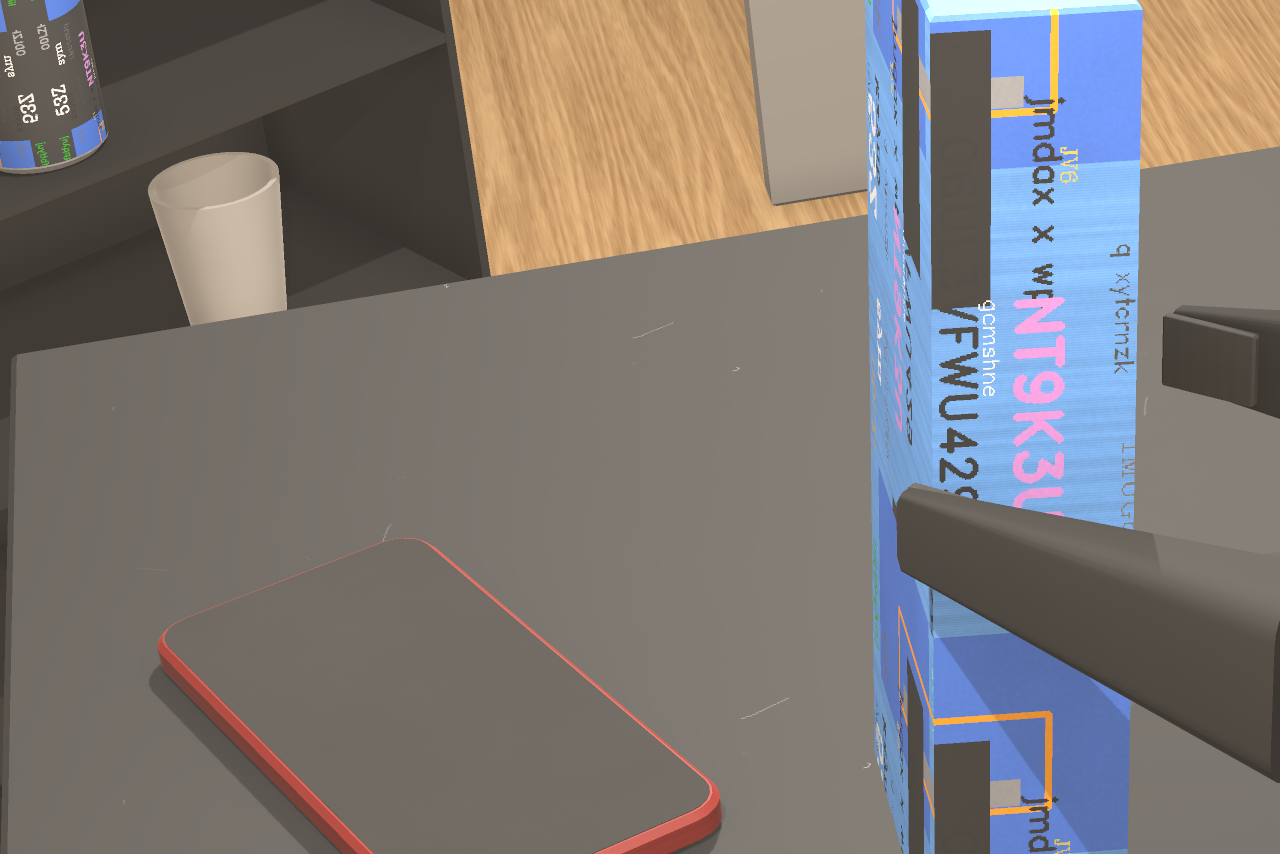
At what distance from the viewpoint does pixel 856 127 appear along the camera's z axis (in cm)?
319.5

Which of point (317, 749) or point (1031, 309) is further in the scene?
point (317, 749)

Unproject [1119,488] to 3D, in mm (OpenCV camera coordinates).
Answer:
(82, 11, 685)

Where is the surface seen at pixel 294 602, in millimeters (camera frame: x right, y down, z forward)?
(-84, 43, 973)

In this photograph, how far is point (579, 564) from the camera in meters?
0.99

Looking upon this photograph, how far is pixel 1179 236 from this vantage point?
1.11 meters

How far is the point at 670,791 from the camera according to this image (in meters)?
0.88

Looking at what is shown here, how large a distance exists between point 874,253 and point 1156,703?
130 mm

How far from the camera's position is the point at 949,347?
672 millimetres

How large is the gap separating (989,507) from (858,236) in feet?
1.53

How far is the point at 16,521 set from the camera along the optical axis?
1.04 m

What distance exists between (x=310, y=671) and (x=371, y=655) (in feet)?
0.05

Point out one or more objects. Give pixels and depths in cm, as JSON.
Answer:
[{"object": "phone", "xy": [431, 717], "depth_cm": 92.0}]

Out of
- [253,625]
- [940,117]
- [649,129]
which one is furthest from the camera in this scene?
[649,129]

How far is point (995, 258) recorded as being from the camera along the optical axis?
665mm

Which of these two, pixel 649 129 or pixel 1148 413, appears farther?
pixel 649 129

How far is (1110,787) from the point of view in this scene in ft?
2.33

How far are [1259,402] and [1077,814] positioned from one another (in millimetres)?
87
